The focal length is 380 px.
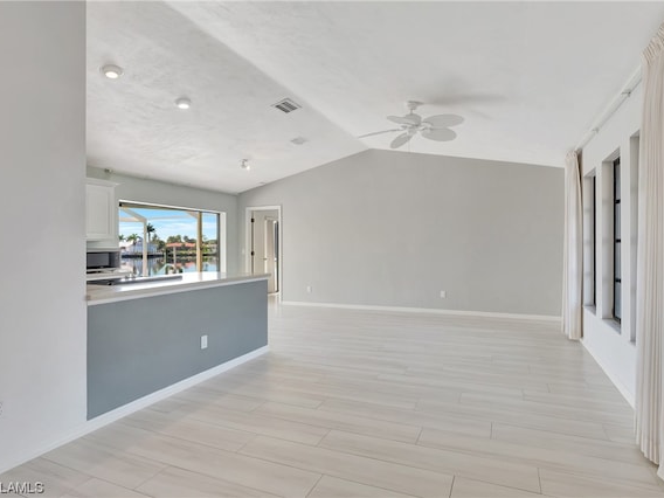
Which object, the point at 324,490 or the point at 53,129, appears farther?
the point at 53,129

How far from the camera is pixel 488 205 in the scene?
6.52 metres

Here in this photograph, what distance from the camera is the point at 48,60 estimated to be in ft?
7.45

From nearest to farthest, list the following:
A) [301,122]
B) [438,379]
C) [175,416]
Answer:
[175,416] → [438,379] → [301,122]

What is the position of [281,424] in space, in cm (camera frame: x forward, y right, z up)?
(259, -34, -119)

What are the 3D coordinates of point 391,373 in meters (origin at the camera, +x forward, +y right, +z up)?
(3.65, 0.57, -1.20)

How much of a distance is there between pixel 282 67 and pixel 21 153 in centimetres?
242

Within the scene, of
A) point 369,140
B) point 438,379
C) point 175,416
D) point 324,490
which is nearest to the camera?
point 324,490

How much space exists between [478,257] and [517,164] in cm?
169

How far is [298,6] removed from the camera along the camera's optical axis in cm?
269

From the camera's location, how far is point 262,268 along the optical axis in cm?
923

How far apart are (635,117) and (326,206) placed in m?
5.52

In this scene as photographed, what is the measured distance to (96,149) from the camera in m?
5.16

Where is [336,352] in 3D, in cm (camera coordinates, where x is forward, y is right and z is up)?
(440, 5, -119)

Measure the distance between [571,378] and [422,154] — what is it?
180 inches

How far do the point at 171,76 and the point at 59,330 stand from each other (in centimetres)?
266

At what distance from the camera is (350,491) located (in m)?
1.88

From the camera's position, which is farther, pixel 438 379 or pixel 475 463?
pixel 438 379

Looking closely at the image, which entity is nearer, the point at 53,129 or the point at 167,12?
the point at 53,129

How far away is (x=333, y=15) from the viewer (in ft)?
8.91

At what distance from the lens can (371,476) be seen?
2002mm

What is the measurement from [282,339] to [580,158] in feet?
15.0

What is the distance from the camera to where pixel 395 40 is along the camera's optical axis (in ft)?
9.41
